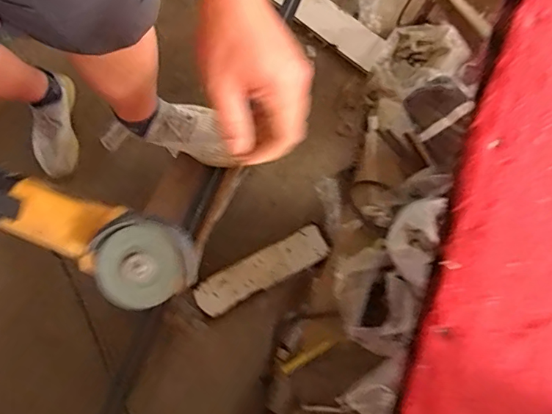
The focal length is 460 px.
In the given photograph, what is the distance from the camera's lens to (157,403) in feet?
3.72

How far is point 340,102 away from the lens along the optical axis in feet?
4.13

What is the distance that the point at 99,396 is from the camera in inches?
44.66

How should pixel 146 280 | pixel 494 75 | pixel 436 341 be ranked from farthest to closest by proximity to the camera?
1. pixel 146 280
2. pixel 494 75
3. pixel 436 341

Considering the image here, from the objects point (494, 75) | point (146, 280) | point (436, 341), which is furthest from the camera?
point (146, 280)

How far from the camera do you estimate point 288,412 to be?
36.35 inches

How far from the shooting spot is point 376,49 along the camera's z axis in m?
1.23

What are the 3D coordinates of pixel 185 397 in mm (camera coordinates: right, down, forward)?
(-223, 450, 1153)

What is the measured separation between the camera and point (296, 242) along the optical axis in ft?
3.90

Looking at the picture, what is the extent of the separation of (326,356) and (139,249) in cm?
57.9

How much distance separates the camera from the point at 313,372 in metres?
0.93

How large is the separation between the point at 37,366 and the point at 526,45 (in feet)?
4.09

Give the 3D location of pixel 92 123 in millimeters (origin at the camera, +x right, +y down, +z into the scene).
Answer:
(-506, -230, 1210)

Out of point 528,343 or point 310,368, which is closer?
point 528,343

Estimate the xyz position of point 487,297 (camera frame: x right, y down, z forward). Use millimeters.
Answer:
(157, 65, 372)

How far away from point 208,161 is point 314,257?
1.354 feet

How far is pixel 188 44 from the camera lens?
1251 mm

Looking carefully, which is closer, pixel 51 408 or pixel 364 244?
pixel 364 244

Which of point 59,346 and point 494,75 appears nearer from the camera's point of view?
point 494,75

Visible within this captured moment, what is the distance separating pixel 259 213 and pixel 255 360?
35.6cm

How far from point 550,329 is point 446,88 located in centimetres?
61.8

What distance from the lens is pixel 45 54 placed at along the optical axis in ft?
4.04

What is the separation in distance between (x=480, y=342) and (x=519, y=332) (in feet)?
0.10
